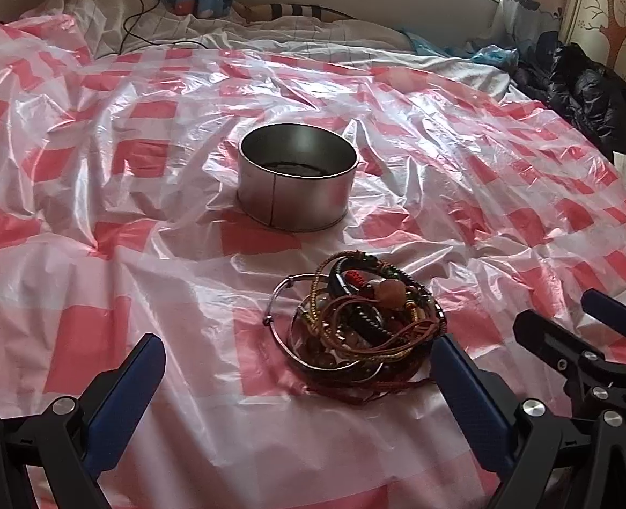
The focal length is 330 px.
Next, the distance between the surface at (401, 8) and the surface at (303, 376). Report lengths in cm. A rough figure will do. That's roughly 136cm.
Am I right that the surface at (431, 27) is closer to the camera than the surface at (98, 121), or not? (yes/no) no
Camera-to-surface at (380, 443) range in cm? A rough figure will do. I'd estimate 14cm.
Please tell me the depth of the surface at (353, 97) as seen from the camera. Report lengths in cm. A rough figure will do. It's about 52cm away.
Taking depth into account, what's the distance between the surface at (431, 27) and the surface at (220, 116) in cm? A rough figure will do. approx 120cm
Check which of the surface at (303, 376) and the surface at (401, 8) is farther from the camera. The surface at (401, 8) is deeper.
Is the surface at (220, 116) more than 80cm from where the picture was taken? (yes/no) no
